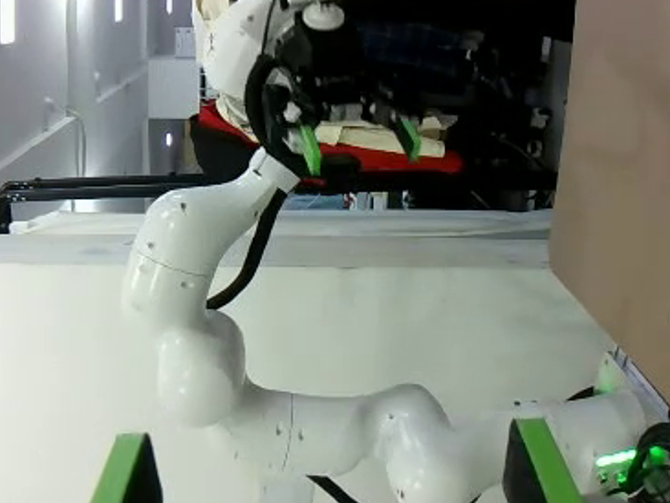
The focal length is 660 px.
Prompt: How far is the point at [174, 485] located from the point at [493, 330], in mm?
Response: 1129 millimetres

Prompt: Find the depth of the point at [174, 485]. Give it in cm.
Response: 203.2 centimetres

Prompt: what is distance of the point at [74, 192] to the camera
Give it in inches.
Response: 77.8 inches

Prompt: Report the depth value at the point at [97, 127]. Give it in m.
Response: 4.288 metres

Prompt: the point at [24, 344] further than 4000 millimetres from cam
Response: no

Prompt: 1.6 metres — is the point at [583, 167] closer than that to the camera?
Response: yes

